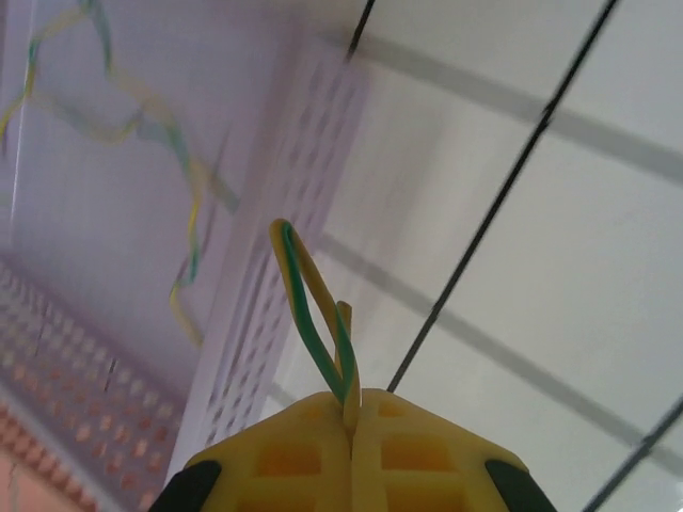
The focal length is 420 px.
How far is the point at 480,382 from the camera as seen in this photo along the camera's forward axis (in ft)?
0.656

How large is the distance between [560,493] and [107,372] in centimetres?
28.8

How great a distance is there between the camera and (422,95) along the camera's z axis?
0.650 feet

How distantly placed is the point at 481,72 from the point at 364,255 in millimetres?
102

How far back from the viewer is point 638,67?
0.519 ft

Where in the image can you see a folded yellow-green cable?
(304, 288)

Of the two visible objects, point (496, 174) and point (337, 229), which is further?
point (337, 229)

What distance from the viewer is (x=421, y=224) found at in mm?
205

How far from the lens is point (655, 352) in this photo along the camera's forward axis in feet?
0.542

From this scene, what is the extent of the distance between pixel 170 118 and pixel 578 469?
296mm

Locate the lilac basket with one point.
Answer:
[256, 309]

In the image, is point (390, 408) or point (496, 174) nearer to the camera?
point (390, 408)

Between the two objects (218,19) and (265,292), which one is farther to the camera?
(218,19)

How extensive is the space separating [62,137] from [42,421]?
215 millimetres

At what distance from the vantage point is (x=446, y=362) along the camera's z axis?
0.207 metres

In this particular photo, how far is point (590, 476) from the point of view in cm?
18.1

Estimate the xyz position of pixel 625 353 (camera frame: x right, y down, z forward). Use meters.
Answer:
(0.116, 0.038, 0.170)

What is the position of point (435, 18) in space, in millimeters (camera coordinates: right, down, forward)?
(43, -111, 191)

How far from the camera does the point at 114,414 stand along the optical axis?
0.267m
